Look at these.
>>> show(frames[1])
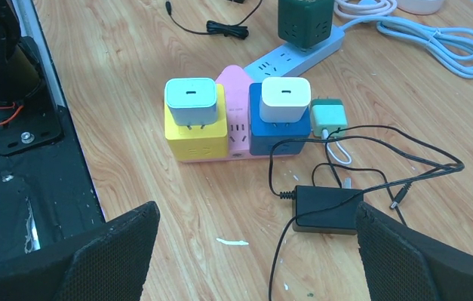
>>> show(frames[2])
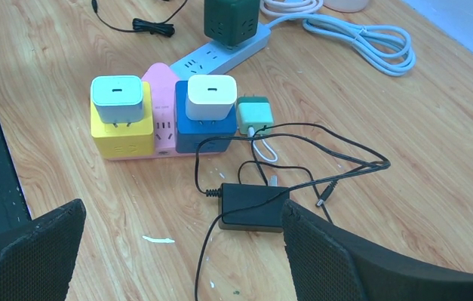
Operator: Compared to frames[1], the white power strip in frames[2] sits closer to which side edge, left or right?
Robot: Left.
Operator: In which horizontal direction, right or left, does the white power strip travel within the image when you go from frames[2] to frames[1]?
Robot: Right.
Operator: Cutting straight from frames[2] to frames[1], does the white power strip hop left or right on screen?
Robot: Right.
